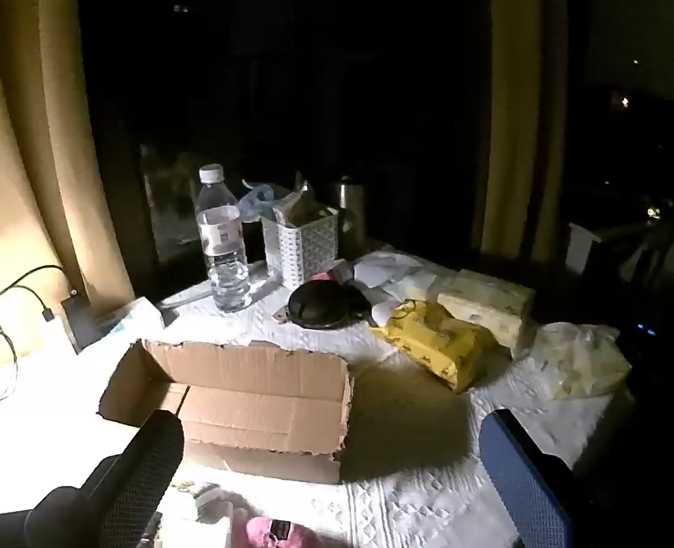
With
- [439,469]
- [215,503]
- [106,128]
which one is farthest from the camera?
[106,128]

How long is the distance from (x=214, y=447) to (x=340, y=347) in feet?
0.808

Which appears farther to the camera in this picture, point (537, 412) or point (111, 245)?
point (111, 245)

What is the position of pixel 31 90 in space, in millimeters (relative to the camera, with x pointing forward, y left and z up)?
(331, 349, 219)

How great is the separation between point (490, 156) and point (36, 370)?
0.924 meters

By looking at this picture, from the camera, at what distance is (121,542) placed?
0.064 meters

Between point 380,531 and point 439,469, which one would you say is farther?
point 439,469

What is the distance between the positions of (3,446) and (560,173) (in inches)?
46.35

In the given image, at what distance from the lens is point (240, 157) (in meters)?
0.659

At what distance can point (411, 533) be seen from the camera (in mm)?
309

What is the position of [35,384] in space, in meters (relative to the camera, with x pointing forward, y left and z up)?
(0.434, 0.421, -0.147)

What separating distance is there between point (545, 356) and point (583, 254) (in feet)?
2.409

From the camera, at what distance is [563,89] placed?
2.384 ft

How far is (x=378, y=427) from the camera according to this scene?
42.1 centimetres

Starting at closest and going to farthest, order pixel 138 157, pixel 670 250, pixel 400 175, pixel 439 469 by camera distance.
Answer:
pixel 439 469
pixel 138 157
pixel 400 175
pixel 670 250

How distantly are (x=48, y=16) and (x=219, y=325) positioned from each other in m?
0.480

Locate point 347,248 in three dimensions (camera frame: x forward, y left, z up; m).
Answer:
(0.709, -0.019, 0.045)

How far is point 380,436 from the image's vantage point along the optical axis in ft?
1.340

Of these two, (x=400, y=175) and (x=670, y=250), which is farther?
(x=670, y=250)

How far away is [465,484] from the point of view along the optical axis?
35.2 cm

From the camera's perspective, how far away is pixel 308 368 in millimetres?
433

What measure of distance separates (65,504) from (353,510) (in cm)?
33.4

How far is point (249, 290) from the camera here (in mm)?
622
